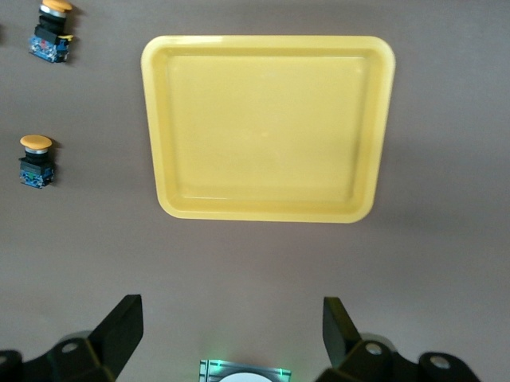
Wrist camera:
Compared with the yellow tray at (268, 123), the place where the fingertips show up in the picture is lower.
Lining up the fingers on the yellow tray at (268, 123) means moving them 1.2 in right and 5.0 in up.
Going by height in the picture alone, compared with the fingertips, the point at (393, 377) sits lower.
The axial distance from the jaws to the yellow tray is 12.3 in.
